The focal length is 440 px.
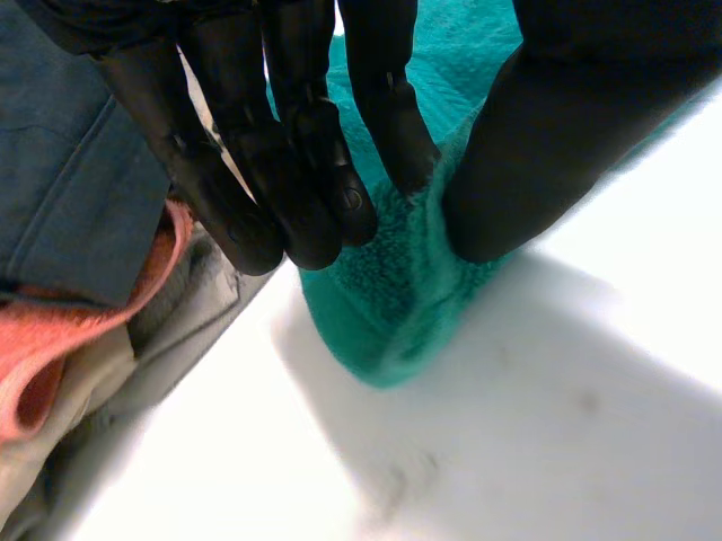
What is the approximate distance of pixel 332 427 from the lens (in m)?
0.134

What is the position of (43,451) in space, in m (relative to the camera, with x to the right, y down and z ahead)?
(-0.112, 0.062, 0.154)

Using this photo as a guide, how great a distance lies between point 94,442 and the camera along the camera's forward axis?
19.5 centimetres

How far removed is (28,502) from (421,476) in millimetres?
167

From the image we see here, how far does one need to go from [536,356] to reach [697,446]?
0.116ft

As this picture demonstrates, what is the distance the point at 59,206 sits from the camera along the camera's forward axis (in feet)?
0.524

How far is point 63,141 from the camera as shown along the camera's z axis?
167mm

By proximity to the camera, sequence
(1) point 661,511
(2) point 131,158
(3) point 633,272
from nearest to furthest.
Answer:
1. (1) point 661,511
2. (3) point 633,272
3. (2) point 131,158

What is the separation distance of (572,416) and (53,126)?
200 millimetres

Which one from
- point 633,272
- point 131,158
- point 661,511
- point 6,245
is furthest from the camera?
point 131,158

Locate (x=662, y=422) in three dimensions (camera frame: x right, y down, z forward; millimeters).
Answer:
(62, 30, 90)

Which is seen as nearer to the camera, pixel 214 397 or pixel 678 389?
pixel 678 389

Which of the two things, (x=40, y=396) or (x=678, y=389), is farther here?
(x=40, y=396)

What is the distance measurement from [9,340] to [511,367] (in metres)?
0.166

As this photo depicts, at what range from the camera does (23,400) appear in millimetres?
146

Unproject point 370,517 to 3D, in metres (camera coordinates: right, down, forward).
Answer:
(0.002, 0.062, 0.111)

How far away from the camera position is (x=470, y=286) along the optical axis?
127 millimetres

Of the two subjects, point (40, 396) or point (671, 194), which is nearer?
point (671, 194)

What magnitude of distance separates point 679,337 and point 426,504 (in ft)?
0.226

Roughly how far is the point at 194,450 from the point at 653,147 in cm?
18.3

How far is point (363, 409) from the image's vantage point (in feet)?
0.431

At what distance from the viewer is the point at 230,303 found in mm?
203

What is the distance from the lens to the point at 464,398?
0.377 feet
